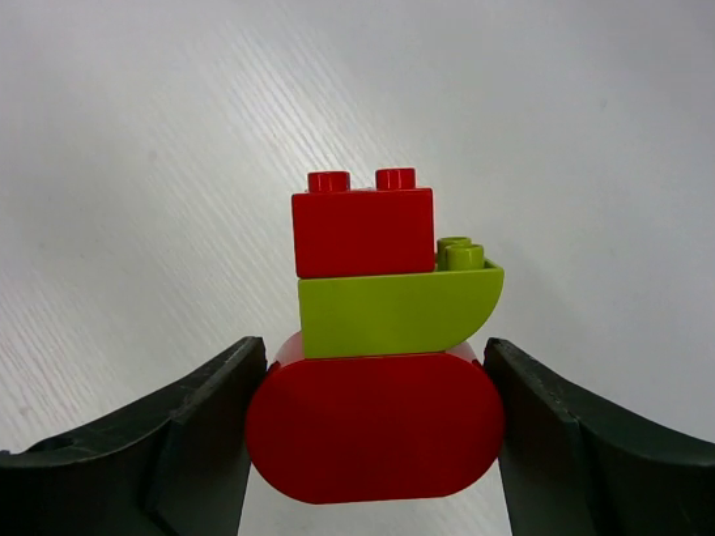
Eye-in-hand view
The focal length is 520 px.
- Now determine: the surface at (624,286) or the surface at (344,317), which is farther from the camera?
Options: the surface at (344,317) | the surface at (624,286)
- the surface at (624,286)
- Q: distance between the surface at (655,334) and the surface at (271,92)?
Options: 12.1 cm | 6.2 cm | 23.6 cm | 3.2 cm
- 23.6 cm
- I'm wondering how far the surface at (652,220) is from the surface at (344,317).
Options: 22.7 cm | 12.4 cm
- 22.7 cm
